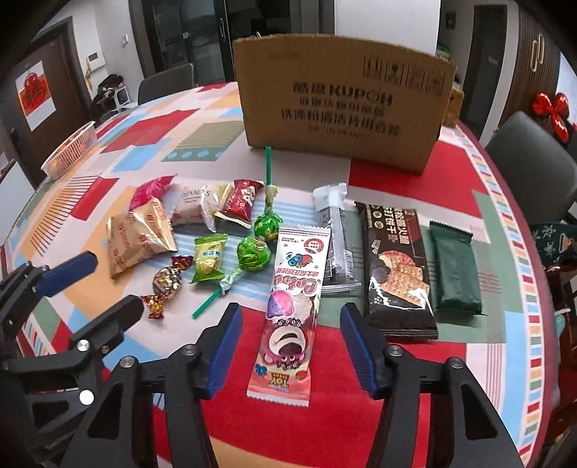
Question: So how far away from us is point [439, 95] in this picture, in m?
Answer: About 0.143 metres from the camera.

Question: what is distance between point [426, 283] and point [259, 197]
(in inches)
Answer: ~6.6 inches

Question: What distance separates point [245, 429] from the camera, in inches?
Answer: Its depth is about 4.1 inches.

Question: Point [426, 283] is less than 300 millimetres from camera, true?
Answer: Yes

